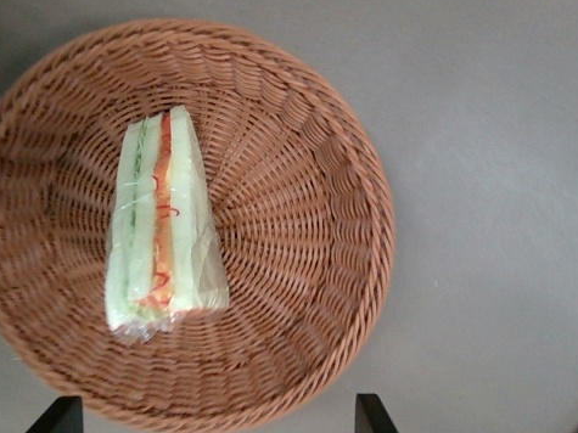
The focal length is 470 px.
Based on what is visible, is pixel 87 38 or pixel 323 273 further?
pixel 323 273

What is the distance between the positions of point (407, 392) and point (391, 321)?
67 mm

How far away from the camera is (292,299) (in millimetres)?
368

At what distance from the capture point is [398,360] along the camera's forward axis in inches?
15.57

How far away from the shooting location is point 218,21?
0.338 meters

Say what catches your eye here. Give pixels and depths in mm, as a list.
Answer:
- basket (296, 331): 370 mm

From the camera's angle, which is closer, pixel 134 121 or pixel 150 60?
pixel 150 60

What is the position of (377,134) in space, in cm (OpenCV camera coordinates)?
(6.7, -6.2, 35.6)

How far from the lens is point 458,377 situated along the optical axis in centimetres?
39.9

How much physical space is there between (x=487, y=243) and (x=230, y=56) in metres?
0.242

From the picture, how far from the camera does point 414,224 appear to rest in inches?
14.57

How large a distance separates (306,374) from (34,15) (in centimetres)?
32.6

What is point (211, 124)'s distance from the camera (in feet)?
1.112

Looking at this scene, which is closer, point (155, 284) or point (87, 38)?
point (155, 284)

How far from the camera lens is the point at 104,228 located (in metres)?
0.356

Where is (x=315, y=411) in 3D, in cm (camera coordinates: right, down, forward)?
(2.3, 16.8, 40.5)

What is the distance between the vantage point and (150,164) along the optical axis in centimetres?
29.7

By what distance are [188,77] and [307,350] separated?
21.7 cm
